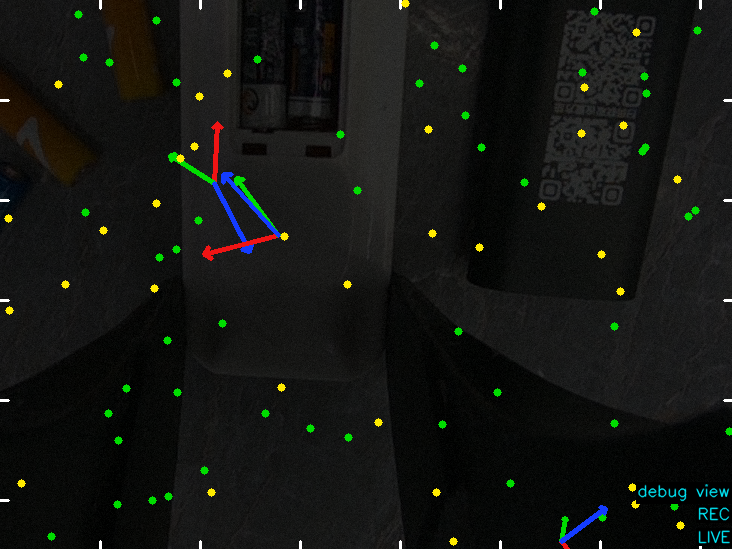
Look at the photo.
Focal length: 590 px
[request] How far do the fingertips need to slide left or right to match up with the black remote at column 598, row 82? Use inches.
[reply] 2.6 inches to the right
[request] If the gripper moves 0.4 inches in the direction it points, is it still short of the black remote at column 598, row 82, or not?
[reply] yes
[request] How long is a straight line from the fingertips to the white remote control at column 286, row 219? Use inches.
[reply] approx. 1.0 inches
